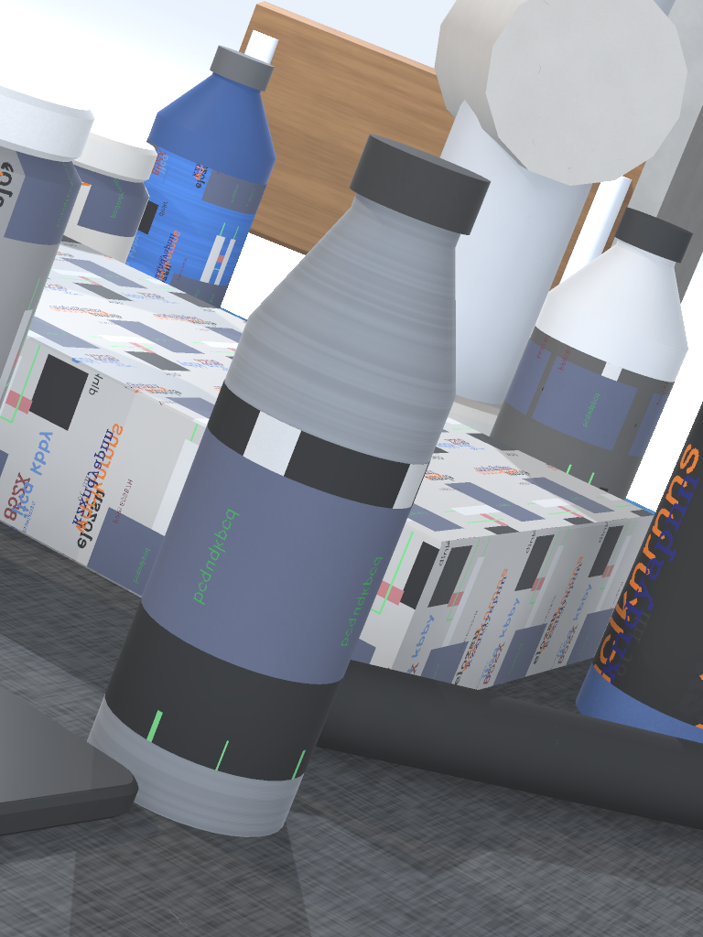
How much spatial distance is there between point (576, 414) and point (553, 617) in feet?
0.632

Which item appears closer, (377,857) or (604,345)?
(377,857)

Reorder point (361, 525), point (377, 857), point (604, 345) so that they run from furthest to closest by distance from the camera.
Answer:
point (604, 345) → point (377, 857) → point (361, 525)

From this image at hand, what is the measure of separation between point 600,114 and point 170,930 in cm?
63.0

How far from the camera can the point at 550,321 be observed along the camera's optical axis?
3.156ft

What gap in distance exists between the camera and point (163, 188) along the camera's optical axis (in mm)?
1151

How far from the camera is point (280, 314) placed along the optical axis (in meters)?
0.526

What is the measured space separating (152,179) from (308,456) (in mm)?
656

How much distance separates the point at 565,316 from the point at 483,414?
113mm

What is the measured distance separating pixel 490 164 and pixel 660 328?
0.146m

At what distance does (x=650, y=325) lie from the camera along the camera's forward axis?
95.0 centimetres

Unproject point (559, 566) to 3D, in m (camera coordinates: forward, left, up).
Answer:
(0.759, -0.068, -0.032)

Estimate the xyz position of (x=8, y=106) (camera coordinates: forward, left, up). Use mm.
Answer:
(605, 90, 95)

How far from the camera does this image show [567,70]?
1.028m

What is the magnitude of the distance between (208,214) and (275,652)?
0.646 metres

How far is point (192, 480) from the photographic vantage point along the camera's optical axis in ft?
1.768

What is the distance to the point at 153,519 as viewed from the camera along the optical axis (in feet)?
2.283

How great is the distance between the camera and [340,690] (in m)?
0.613

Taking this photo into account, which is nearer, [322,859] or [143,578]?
[322,859]

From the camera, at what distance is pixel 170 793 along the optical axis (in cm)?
53.7

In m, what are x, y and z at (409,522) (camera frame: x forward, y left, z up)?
(0.665, -0.017, -0.015)

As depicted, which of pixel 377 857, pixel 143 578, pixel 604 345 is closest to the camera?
pixel 377 857
